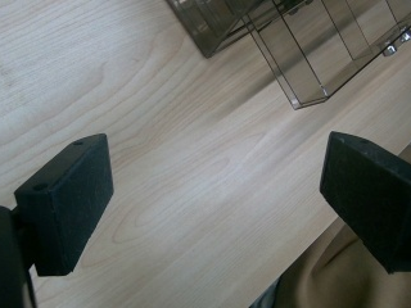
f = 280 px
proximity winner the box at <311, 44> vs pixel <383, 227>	pixel <383, 227>
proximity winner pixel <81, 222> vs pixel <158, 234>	pixel <81, 222>
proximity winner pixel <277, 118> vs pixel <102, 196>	pixel <102, 196>
